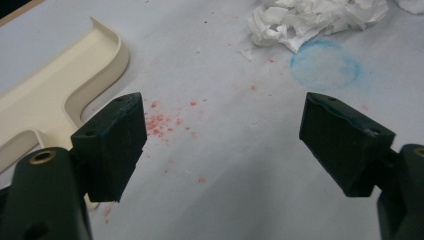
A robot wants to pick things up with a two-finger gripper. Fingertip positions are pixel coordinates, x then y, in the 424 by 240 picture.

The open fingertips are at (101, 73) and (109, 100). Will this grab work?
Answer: Yes

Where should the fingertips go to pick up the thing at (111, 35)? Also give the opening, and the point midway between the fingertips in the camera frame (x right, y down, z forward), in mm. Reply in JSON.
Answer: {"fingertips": [[104, 58], [141, 42]], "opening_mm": 39, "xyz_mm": [-86, -67, 208]}

